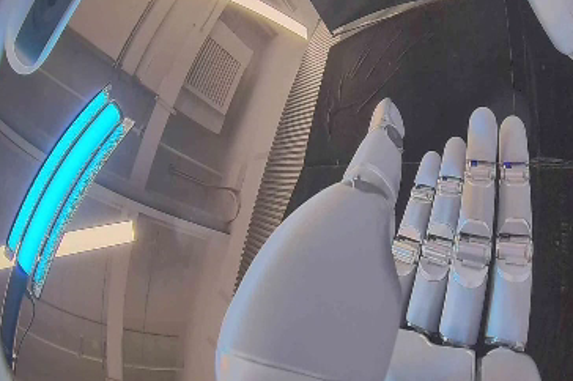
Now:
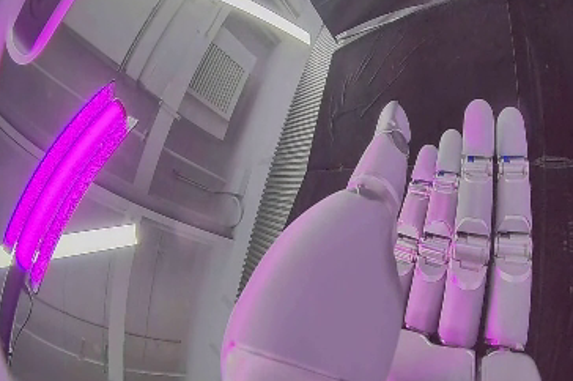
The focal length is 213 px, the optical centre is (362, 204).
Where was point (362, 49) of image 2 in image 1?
[359, 44]
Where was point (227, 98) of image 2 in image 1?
[224, 91]
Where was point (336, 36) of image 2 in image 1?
[332, 31]
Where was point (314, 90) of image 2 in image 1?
[310, 85]
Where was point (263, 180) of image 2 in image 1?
[260, 175]
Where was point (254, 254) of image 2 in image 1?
[251, 249]
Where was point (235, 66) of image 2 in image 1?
[231, 60]
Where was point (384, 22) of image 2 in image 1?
[382, 18]
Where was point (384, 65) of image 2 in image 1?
[381, 61]
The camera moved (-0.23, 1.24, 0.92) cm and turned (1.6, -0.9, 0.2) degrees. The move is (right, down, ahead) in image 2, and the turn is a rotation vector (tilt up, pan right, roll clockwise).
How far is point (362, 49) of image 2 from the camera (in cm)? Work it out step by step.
Same point in image 1: (359, 44)
Lens distortion: too large to triangulate
Depth by eye: about 117.7 cm
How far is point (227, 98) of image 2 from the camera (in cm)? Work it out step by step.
Same point in image 1: (224, 91)
Lens distortion: too large to triangulate
Depth by eye: about 169.8 cm
